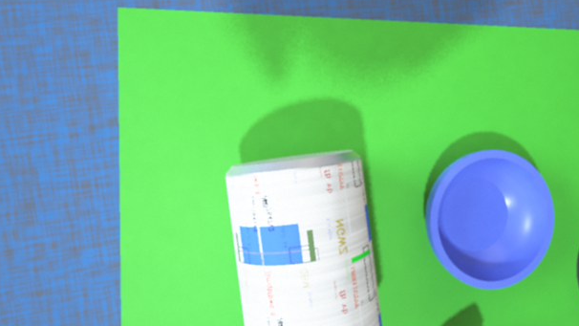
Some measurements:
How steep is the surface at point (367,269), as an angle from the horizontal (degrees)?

49

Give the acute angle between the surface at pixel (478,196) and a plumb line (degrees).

90

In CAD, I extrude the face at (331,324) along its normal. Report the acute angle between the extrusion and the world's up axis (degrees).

3

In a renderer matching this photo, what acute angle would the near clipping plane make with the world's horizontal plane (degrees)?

8

